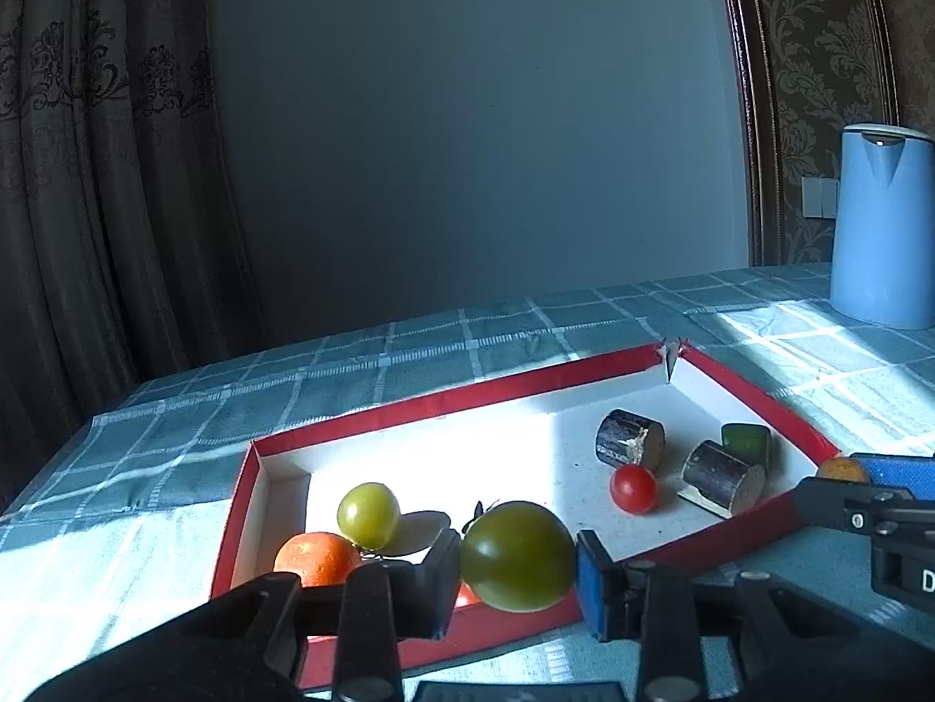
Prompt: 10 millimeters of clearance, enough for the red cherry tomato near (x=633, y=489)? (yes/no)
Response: No

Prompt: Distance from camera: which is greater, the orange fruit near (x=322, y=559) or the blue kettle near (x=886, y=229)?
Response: the blue kettle

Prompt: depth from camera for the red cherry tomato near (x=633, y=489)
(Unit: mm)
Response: Around 266 millimeters.

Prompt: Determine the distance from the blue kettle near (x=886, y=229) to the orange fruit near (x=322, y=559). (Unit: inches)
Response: Just about 24.0 inches.

